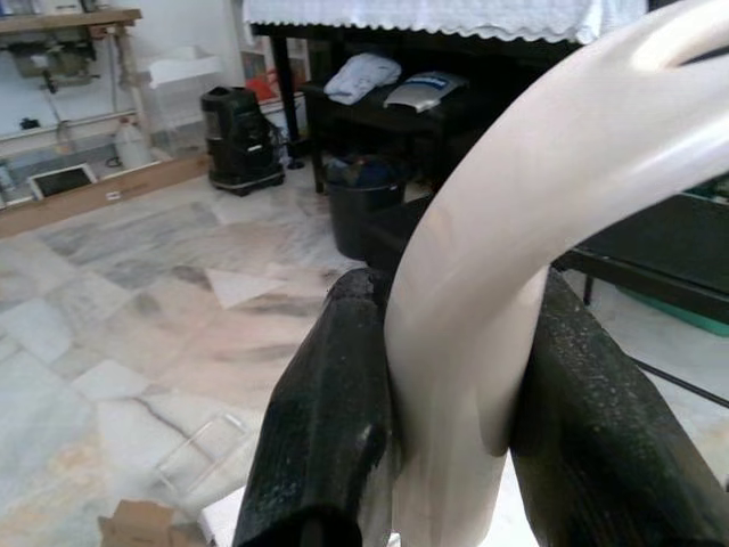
Please tell me whether the spot at (719, 211) or the spot at (573, 235) is farther from the camera. Return JSON.
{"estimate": "spot at (719, 211)"}
How far into the scene is the spot at (508, 440), counting from the camera, in centimetres? Return JSON.
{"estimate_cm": 7.4}
Can you tell me which is farther away, the spot at (169, 423) or the spot at (87, 520)? Return JSON.
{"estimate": "spot at (169, 423)"}
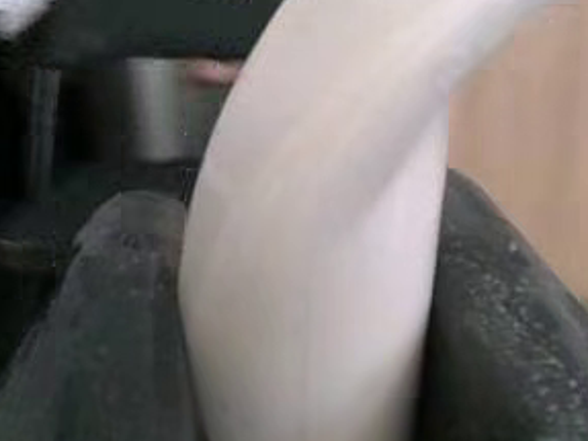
How far into the scene is the spot at (457, 327), counting from the camera, in centimetres? Return JSON.
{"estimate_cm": 6.6}
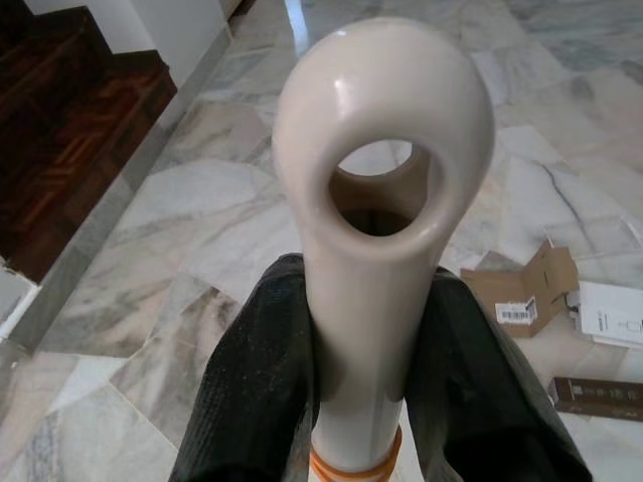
How far into the scene is the spot at (117, 313), counting from the camera, in centimetres? Return JSON.
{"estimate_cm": 104.9}
